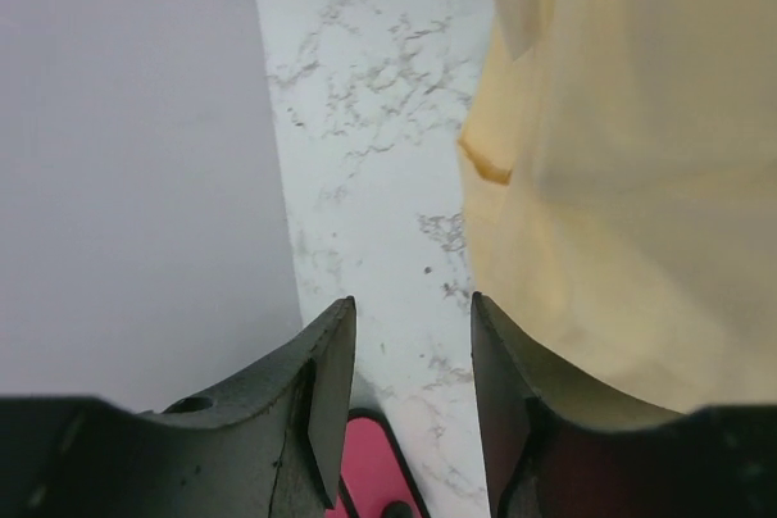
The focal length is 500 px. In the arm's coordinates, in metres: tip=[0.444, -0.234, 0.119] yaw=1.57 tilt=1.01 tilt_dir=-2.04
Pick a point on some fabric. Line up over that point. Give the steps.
Fabric: at (639, 142)
Going straight down, the gripper lands at: (619, 219)
Gap right in the picture ~ 0.002 m
Gap up in the picture ~ 0.032 m
Picture right, in the arm's axes = (cos(yaw), sin(yaw)) = (cos(1.57), sin(1.57)) = (0.001, 1.000)
Picture up, in the arm's axes = (-sin(yaw), cos(yaw)) = (-1.000, 0.001)
Move = gap right * picture right + gap up * picture up = 0.002 * (0.001, 1.000) + 0.032 * (-1.000, 0.001) = (-0.032, 0.002) m
Goal = tip + move = (0.444, -0.234) + (-0.032, 0.002) = (0.412, -0.232) m
Distance to move = sqrt((-0.032)**2 + 0.002**2) = 0.032 m
Lined up before moving (within 0.02 m)? 0.032 >= 0.02, so no
